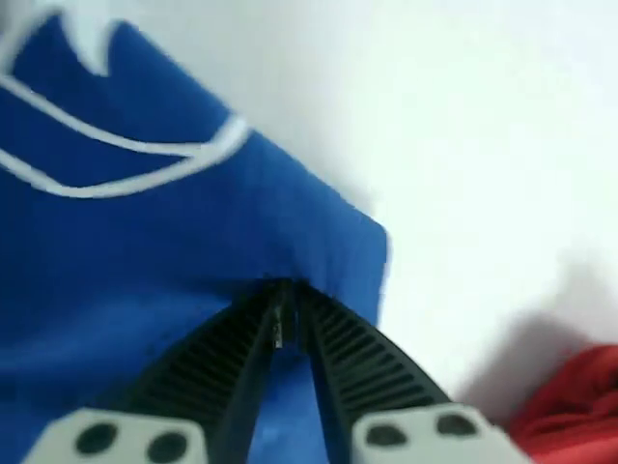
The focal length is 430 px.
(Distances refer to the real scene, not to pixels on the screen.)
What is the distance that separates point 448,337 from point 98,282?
0.115m

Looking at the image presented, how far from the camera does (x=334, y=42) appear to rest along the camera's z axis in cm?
12.6

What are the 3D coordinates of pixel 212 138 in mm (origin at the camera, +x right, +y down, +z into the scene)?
(-30, -27, 124)

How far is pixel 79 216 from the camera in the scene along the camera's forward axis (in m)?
0.127

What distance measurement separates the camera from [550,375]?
0.159 m

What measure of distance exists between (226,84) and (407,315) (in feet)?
0.308

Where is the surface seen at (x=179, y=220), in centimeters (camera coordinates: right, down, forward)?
(-4.1, -0.3, 13.0)

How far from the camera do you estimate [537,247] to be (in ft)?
0.483

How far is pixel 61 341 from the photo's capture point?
132 millimetres

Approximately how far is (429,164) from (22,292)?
0.421 ft

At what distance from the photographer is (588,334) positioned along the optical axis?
15.7 centimetres

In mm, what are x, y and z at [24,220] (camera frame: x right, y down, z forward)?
(-84, -3, 125)

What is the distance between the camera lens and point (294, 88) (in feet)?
0.419

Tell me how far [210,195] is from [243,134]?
20 millimetres

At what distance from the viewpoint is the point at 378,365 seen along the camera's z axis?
9.4 centimetres

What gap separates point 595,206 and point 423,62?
0.076 metres

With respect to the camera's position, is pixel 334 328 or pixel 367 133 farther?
pixel 367 133

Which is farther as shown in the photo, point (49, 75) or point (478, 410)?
point (478, 410)

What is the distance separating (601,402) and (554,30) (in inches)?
4.48

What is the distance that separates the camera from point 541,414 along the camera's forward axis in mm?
147

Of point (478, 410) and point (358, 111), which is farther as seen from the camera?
point (478, 410)
